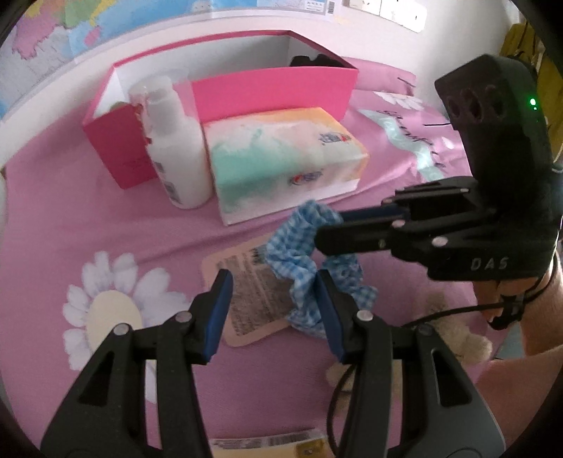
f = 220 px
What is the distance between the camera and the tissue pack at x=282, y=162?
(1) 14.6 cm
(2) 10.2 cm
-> (1)
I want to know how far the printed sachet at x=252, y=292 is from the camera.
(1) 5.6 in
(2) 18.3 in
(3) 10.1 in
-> (1)
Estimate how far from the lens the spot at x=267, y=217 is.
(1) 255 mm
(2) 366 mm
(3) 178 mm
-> (3)
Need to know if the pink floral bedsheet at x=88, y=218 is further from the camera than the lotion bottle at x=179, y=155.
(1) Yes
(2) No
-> (1)
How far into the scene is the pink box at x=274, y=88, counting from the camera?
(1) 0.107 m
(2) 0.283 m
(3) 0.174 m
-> (3)
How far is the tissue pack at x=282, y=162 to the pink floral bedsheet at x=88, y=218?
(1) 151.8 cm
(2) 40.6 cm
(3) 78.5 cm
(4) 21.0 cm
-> (4)
